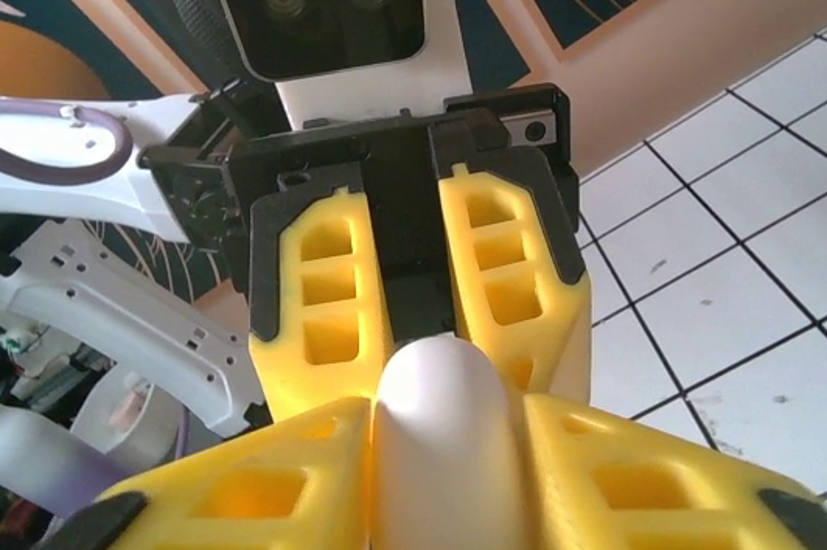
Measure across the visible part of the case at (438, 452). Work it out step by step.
Actual size: about 1.9 cm
Edge pixels: (375, 452), (516, 452)
Size in pixels = 516 - 375 = 141 px
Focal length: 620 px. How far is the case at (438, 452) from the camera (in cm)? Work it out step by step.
Distance from the camera = focal length * actual size / size in pixels = 620 * 1.9 / 141 = 8.4 cm
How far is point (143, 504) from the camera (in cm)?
6.2
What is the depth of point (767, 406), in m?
0.390
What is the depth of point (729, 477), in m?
0.064
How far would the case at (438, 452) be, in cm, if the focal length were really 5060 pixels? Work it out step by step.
Distance from the camera = focal length * actual size / size in pixels = 5060 * 1.9 / 141 = 68.2 cm
